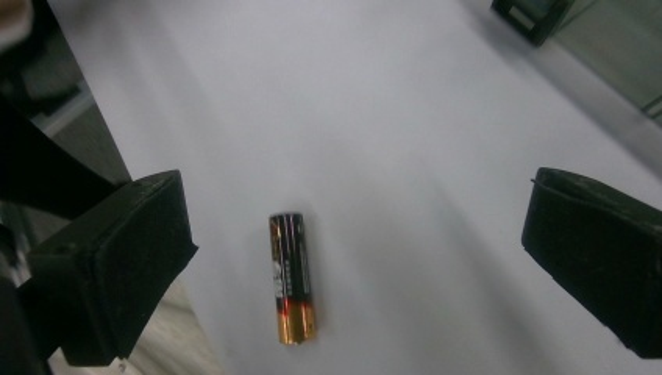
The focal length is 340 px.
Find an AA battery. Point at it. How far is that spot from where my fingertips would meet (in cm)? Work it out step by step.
Where the fingertips would meet: pixel (357, 213), depth ≈ 11.2 cm
AA battery: pixel (292, 277), depth ≈ 13.1 cm
Forward = object depth - fingertip depth = 13.1 - 11.2 = 1.9 cm
Right of the fingertips ≈ -2.3 cm
Down from the fingertips ≈ 2.6 cm
Straight-line distance = √(forward² + right² + down²) = √(1.9² + (-2.3)² + 2.6²) = 4.0 cm
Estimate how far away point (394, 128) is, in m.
0.147
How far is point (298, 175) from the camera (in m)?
0.152
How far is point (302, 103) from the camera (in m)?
0.160
